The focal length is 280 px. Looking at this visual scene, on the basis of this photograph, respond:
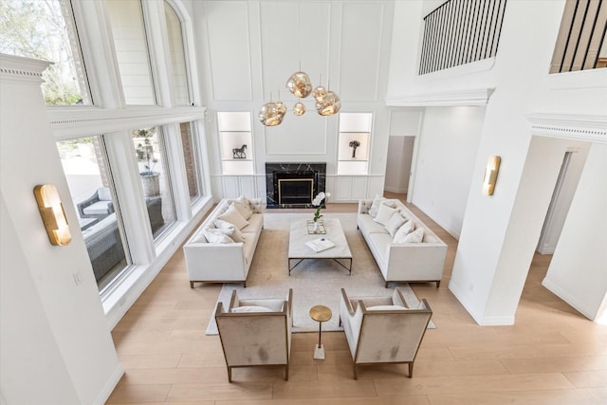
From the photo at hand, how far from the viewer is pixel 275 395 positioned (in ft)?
9.29

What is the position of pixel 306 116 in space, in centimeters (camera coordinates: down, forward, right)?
(-237, 754, 9)

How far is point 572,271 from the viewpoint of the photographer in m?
4.08

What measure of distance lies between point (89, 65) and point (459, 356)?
5.81 meters

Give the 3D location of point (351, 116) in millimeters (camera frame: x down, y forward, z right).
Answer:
(-2436, 7762, 1352)

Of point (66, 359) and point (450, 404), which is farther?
point (450, 404)

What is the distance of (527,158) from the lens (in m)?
2.97

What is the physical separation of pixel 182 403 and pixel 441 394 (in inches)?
104

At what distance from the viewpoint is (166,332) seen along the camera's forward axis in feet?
11.8

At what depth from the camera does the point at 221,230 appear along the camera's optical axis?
456 cm

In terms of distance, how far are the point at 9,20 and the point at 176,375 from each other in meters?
3.93

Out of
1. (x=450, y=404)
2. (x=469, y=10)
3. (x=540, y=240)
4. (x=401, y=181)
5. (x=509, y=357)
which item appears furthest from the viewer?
(x=401, y=181)

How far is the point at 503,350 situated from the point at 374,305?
1.67m

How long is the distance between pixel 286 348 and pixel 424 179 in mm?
6251

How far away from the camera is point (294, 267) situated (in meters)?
4.97

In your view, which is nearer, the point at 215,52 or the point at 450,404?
the point at 450,404

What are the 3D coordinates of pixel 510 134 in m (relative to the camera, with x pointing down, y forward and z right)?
(-0.79, 3.18, 2.40)

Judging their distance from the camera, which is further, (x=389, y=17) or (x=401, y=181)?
(x=401, y=181)

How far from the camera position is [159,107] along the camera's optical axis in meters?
4.93

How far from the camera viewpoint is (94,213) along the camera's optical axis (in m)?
3.69

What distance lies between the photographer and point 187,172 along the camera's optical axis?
6.74m

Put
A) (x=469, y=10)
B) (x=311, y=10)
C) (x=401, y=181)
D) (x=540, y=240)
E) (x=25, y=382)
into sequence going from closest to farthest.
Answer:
(x=25, y=382) < (x=469, y=10) < (x=540, y=240) < (x=311, y=10) < (x=401, y=181)

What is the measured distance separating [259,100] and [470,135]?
5.11 m
